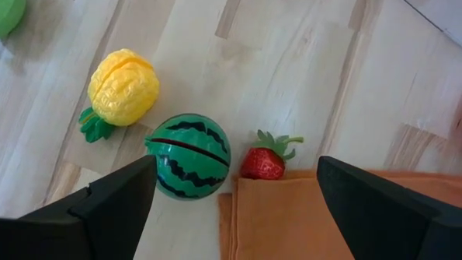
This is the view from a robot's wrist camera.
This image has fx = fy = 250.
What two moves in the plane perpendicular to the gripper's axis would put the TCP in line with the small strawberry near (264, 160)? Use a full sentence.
The gripper should go 2.6 cm to the right and 3.6 cm down.

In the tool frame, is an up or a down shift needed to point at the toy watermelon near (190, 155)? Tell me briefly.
Move the gripper down.

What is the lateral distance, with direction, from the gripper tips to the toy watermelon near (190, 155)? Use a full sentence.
The left/right gap between the gripper fingers and the toy watermelon near (190, 155) measures 2.7 cm to the left.

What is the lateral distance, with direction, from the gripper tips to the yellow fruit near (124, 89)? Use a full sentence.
The left/right gap between the gripper fingers and the yellow fruit near (124, 89) measures 7.5 cm to the left.

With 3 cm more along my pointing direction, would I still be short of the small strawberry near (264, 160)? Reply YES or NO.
YES.

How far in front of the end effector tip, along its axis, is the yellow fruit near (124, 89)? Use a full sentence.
The forward distance from the fingertips along the gripper's pointing direction to the yellow fruit near (124, 89) is 7.9 cm.

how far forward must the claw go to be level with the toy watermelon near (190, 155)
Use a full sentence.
Moving straight along its axis, the tool tip reaches the level of the toy watermelon near (190, 155) after 5.0 cm.

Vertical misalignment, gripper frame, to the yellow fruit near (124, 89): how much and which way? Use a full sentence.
On the wrist cam picture, the yellow fruit near (124, 89) is away from where the fingers aim, vertically, by 1.6 cm up.

